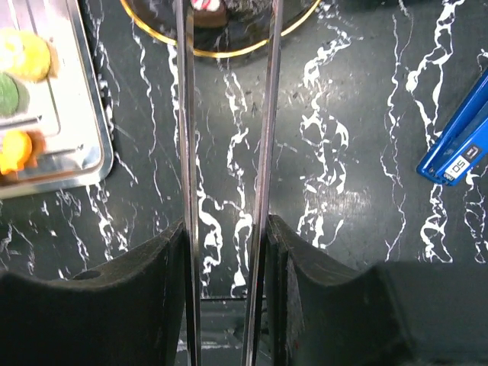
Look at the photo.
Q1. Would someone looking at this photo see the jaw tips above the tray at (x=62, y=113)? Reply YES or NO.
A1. NO.

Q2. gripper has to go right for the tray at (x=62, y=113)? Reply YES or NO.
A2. NO.

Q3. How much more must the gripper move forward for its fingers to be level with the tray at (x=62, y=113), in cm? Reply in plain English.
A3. Around 22.0 cm to go.

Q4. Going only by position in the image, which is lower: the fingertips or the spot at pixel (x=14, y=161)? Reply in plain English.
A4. The fingertips are lower in the image.

